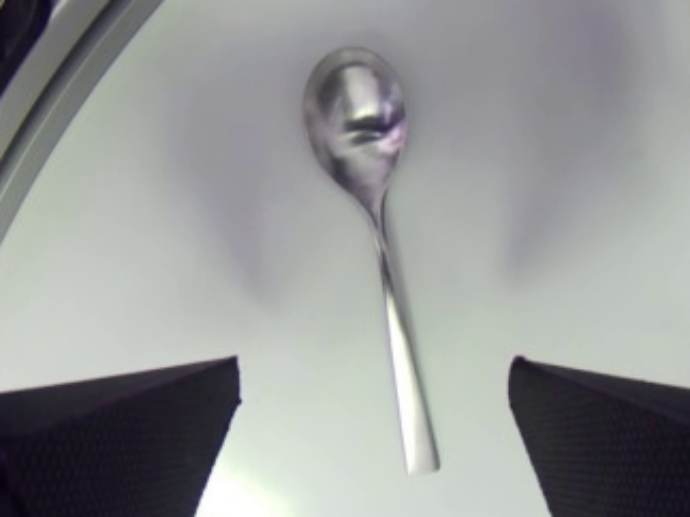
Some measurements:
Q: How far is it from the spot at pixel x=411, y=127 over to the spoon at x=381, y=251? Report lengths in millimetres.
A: Close to 37 mm.
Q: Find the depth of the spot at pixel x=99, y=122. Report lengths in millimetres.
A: I'd estimate 131 mm.
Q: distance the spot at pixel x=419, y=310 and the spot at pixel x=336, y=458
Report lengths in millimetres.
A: Just about 54 mm.
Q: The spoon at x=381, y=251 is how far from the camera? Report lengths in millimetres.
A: That's 138 mm.
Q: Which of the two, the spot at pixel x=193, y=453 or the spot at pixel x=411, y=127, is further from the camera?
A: Probably the spot at pixel x=411, y=127.
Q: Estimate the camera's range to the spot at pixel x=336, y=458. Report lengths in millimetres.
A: Estimated at 146 mm.
